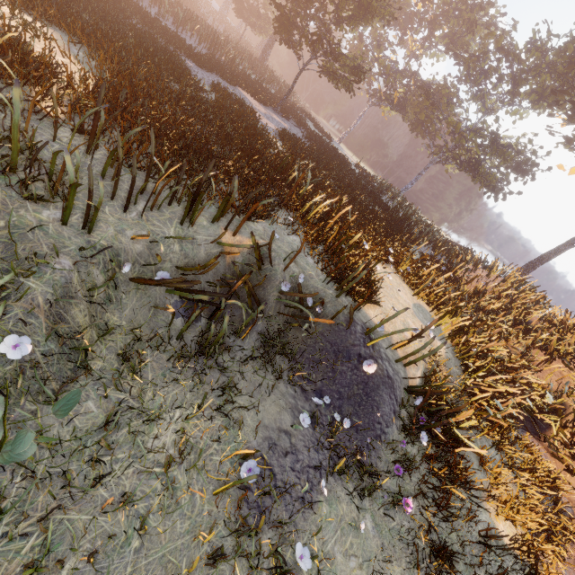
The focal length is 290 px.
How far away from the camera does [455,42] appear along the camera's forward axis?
32.5 m

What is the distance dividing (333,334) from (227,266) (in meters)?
2.67

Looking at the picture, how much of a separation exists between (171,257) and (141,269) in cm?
50

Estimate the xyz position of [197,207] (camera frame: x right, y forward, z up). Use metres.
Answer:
(-1.55, 4.93, 1.38)

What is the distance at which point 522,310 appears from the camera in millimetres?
14141

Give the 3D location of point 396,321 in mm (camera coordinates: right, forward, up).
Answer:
(3003, 7910, -927)

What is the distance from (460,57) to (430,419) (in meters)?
35.0

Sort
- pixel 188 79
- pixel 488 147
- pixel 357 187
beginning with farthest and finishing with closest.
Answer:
pixel 488 147 → pixel 357 187 → pixel 188 79

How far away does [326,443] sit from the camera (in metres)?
5.14

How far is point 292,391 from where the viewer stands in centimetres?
549

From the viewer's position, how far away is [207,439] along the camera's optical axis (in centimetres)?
358

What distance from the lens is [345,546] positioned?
4.08m

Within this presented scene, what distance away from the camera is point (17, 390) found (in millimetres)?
2893

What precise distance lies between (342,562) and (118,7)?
1919 cm

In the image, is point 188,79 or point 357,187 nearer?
point 188,79

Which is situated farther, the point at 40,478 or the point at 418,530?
the point at 418,530

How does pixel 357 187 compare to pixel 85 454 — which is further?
pixel 357 187

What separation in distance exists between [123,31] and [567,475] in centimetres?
2084

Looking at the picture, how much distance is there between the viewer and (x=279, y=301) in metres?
5.99

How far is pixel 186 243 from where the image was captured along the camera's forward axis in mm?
4953

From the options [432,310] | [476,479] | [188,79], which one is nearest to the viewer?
[476,479]

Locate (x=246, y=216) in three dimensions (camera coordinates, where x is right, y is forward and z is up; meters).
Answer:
(-0.78, 5.48, 1.35)

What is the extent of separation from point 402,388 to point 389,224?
36.6ft
